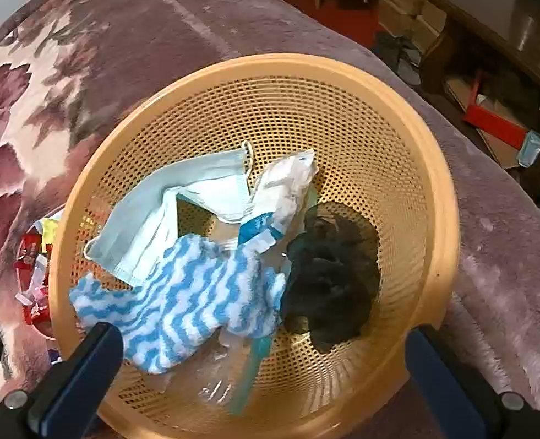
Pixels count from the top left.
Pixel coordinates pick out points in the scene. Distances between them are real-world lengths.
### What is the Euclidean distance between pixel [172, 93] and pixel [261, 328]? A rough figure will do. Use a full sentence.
The actual distance between pixel [172, 93] and pixel [261, 328] is close to 195 mm.

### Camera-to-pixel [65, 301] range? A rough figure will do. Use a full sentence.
The camera is separated from pixel [65, 301] by 207 mm.

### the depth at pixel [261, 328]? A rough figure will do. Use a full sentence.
The estimated depth of pixel [261, 328] from the camera is 190 mm.

